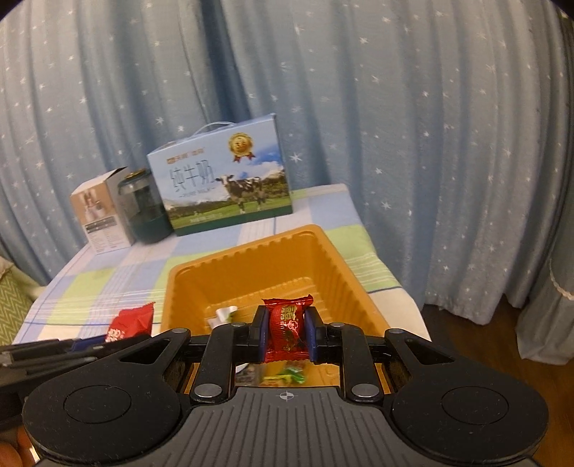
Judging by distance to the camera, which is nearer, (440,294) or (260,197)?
(260,197)

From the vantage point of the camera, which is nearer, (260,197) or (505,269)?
(260,197)

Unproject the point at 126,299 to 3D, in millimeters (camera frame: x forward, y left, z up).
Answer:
(428, 294, -92)

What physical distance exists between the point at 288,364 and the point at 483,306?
112.4cm

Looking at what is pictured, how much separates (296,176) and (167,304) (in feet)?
1.78

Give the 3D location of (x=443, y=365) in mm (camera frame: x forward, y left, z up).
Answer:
(61, -45, -33)

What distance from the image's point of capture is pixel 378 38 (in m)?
0.51

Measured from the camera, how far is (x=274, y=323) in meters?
0.13

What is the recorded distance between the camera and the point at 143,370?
0.199ft

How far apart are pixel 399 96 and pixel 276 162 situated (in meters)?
0.41

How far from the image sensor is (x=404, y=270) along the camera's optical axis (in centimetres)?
89.8

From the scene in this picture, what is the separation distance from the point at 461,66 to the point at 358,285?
794 mm

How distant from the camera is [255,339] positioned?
9.4 centimetres

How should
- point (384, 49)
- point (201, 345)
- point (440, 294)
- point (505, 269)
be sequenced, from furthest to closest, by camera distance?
point (440, 294) → point (505, 269) → point (384, 49) → point (201, 345)

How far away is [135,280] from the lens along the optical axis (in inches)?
18.74

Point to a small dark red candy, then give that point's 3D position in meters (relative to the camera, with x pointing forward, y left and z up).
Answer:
(287, 323), at (0.132, -0.001, -0.038)

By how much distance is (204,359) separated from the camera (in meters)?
0.07

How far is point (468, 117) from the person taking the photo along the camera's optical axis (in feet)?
2.10
